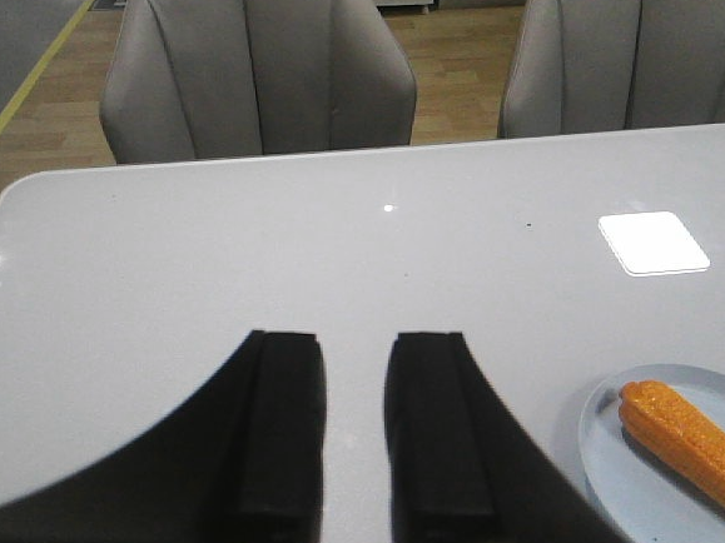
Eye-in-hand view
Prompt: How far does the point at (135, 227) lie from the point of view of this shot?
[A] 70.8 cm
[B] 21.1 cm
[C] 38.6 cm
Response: A

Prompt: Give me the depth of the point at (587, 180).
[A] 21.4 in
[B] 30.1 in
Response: B

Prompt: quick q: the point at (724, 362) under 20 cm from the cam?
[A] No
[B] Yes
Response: A

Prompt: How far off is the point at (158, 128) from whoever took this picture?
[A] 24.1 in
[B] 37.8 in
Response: B

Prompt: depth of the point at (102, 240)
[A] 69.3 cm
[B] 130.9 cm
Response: A

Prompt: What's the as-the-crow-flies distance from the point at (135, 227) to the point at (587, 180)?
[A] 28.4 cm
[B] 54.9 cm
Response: B

